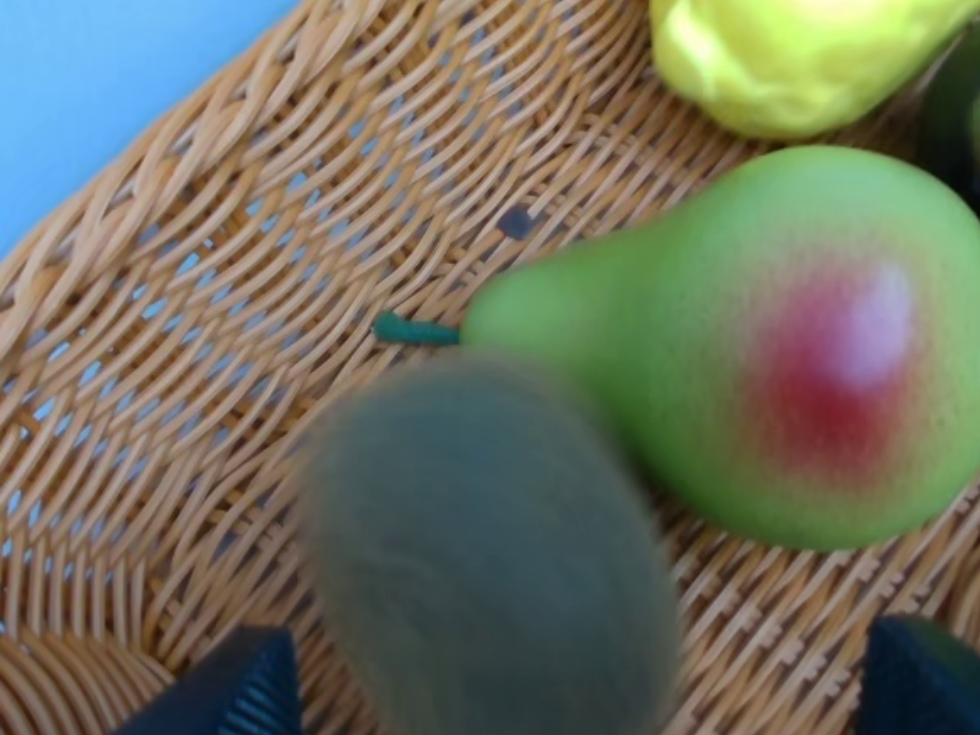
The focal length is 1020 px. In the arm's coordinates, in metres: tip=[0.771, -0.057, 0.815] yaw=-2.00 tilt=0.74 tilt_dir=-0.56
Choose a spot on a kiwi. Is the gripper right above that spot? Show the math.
Kiwi: pixel (490, 593)
Going straight down, the gripper lands at: (544, 676)
Gap right in the image ~ -0.009 m
Gap up in the image ~ 0.011 m
Image right, in the arm's axes = (cos(yaw), sin(yaw)) = (cos(-2.00), sin(-2.00)) = (-0.416, -0.909)
Image up, in the arm's axes = (-sin(yaw), cos(yaw)) = (0.909, -0.416)
Move = gap right * image right + gap up * image up = -0.009 * (-0.416, -0.909) + 0.011 * (0.909, -0.416) = (0.014, 0.004) m
Goal = tip + move = (0.771, -0.057) + (0.014, 0.004) = (0.785, -0.053) m
Length of the move = sqrt(0.014**2 + 0.004**2) = 0.015 m
Lined up (within 0.02 m)? 0.015 < 0.02, so yes
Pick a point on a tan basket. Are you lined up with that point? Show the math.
Tan basket: pixel (203, 332)
Going straight down, the gripper lands at: (544, 676)
Gap right in the image ~ -0.062 m
Gap up in the image ~ 0.066 m
Image right, in the arm's axes = (cos(yaw), sin(yaw)) = (cos(-2.00), sin(-2.00)) = (-0.416, -0.909)
Image up, in the arm's axes = (-sin(yaw), cos(yaw)) = (0.909, -0.416)
Move = gap right * image right + gap up * image up = -0.062 * (-0.416, -0.909) + 0.066 * (0.909, -0.416) = (0.086, 0.029) m
Goal = tip + move = (0.771, -0.057) + (0.086, 0.029) = (0.857, -0.028) m
Length of the move = sqrt(0.086**2 + 0.029**2) = 0.091 m
Lined up (within 0.02 m)? 0.091 >= 0.02, so no
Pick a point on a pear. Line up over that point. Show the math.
Pear: pixel (794, 348)
Going straight down, the gripper lands at: (544, 676)
Gap right in the image ~ 0.037 m
Gap up in the image ~ 0.048 m
Image right, in the arm's axes = (cos(yaw), sin(yaw)) = (cos(-2.00), sin(-2.00)) = (-0.416, -0.909)
Image up, in the arm's axes = (-sin(yaw), cos(yaw)) = (0.909, -0.416)
Move = gap right * image right + gap up * image up = 0.037 * (-0.416, -0.909) + 0.048 * (0.909, -0.416) = (0.028, -0.054) m
Goal = tip + move = (0.771, -0.057) + (0.028, -0.054) = (0.799, -0.111) m
Length of the move = sqrt(0.028**2 + (-0.054)**2) = 0.061 m
Lined up before moving (within 0.02 m)? 0.061 >= 0.02, so no
